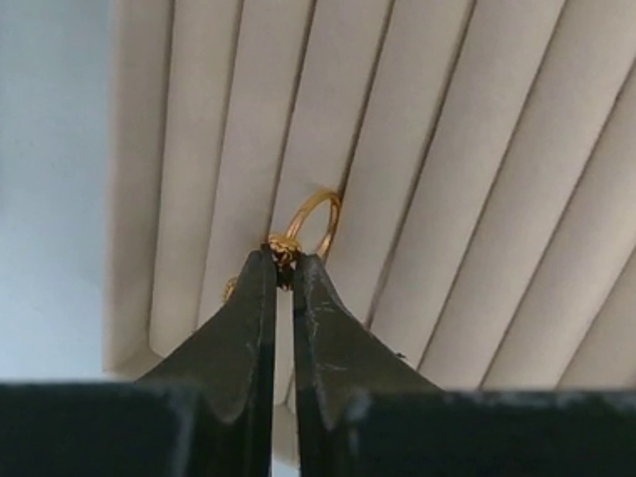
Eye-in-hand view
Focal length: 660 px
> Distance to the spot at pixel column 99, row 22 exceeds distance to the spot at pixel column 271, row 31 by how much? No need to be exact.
about 3 centimeters
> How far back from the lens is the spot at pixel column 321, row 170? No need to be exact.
about 15 centimeters
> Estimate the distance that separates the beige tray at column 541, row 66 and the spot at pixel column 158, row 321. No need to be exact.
about 13 centimeters
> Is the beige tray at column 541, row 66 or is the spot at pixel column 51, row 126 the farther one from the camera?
the spot at pixel column 51, row 126
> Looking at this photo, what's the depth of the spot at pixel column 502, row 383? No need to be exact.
about 16 centimeters
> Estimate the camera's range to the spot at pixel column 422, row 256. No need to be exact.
about 15 centimeters
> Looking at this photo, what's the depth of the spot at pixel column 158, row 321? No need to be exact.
about 19 centimeters
